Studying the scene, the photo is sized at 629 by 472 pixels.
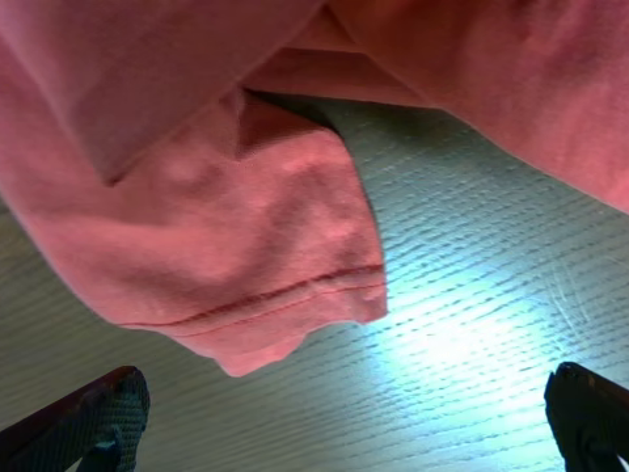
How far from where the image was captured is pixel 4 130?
0.402 ft

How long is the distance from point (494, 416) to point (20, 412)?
0.213m

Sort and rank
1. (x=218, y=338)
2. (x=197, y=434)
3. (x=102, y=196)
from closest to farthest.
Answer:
1. (x=102, y=196)
2. (x=218, y=338)
3. (x=197, y=434)

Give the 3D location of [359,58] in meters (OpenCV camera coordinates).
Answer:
(0.014, -0.052, 0.125)

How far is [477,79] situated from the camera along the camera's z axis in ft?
0.357

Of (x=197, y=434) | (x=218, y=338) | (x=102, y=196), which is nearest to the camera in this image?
(x=102, y=196)

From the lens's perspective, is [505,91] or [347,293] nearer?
[505,91]

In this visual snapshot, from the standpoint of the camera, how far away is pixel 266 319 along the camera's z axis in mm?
150

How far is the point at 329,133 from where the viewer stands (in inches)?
5.49

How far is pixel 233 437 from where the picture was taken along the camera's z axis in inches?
7.59

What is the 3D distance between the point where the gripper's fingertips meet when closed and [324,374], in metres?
0.083

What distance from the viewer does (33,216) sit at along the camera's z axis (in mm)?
132

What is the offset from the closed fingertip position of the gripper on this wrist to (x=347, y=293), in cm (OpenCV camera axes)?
(0.6, -1.3, 5.7)

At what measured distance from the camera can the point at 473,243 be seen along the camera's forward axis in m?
0.149

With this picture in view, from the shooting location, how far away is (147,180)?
12.9 cm

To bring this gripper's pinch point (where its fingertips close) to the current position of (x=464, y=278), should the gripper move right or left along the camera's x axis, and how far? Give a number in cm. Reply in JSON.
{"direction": "right", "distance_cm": 4.9}

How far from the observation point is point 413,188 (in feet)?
0.478

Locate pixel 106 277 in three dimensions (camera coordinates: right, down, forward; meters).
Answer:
(-0.066, 0.013, 0.141)

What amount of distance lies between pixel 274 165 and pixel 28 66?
0.223ft

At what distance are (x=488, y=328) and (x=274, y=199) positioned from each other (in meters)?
0.094

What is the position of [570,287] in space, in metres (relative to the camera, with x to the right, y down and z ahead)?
(0.094, 0.019, 0.148)

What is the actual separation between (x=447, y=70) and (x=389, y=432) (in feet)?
0.478

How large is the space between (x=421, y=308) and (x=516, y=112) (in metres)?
0.080

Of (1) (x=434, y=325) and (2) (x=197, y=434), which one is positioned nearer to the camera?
(1) (x=434, y=325)

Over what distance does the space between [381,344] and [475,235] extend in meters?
0.056

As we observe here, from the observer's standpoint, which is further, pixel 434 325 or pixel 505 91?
pixel 434 325

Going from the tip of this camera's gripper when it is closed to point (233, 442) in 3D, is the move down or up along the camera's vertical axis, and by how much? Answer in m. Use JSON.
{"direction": "down", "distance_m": 0.059}
